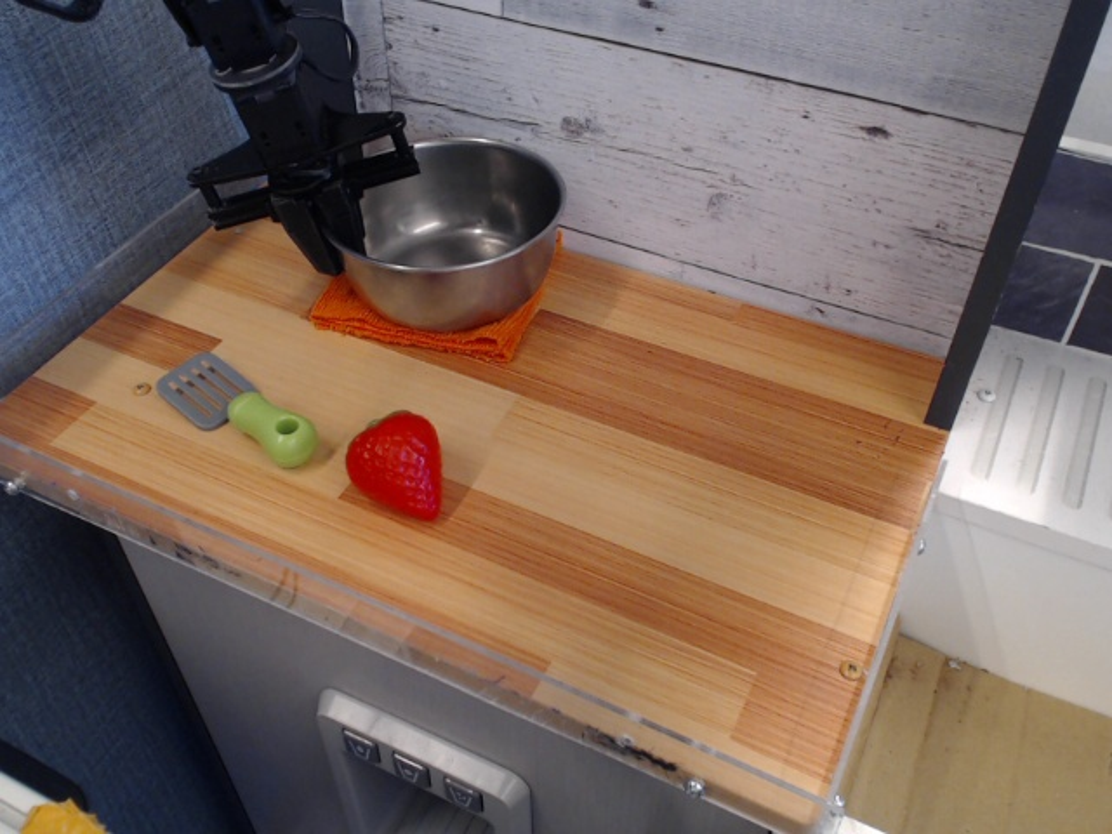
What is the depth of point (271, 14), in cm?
43.9
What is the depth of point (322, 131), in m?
0.479
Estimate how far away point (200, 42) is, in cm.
44.3
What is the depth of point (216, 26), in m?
0.427
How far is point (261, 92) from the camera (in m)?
0.450
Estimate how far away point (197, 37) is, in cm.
44.1
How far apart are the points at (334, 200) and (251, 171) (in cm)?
3.9
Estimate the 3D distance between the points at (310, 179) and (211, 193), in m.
0.046
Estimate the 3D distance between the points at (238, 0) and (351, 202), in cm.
10.1
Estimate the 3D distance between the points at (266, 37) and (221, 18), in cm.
1.9
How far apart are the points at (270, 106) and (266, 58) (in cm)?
2.2
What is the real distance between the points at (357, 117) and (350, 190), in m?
0.035
